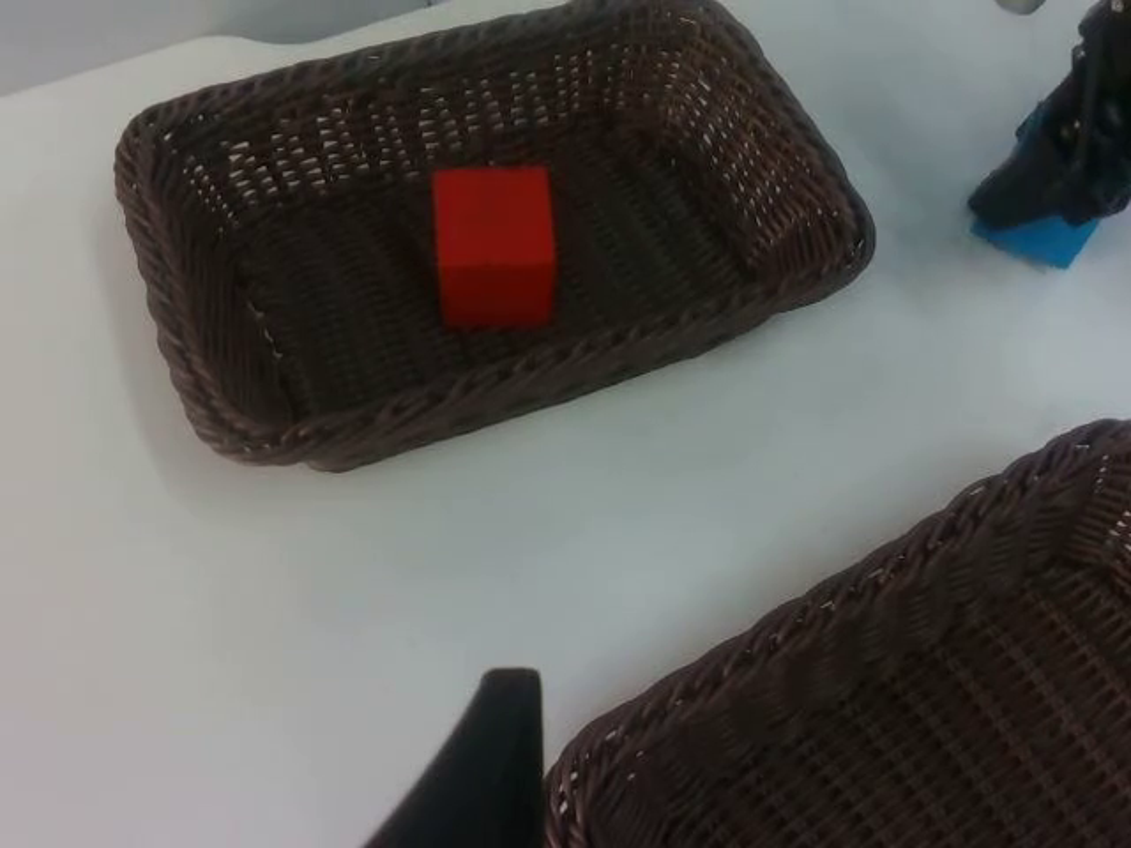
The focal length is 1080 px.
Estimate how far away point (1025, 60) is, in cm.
62.0
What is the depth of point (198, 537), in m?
0.45
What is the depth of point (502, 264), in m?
0.45
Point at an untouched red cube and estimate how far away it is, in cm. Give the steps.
Position in the image: (497, 255)
Opposite edges: (490, 168), (501, 327)
Span in the image = sqrt((501 - 490)^2 + (327 - 168)^2) = 159 px
Real span ≈ 6.9 cm
Depth = focal length * real span / span in the image = 1080 * 6.9 / 159 = 46.9 cm
